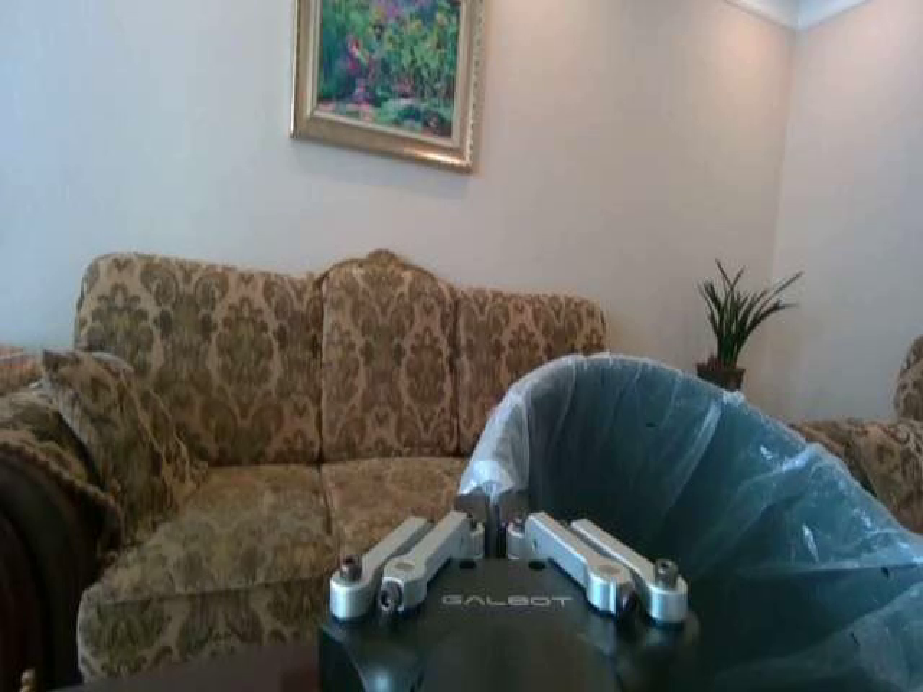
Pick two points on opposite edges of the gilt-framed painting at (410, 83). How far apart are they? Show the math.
Actual size ≈ 80.5 cm
Edge pixels: (293, 78), (477, 86)
Size in pixels = sqrt((477 - 293)^2 + (86 - 78)^2) = 184 px
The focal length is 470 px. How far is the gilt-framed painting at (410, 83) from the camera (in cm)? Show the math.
Depth = focal length * actual size / size in pixels = 470 * 80.5 / 184 = 205.6 cm
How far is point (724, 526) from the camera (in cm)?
30.6
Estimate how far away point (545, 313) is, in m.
2.092
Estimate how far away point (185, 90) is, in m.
1.755
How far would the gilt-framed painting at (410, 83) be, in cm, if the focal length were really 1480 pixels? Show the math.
Depth = focal length * actual size / size in pixels = 1480 * 80.5 / 184 = 647.5 cm
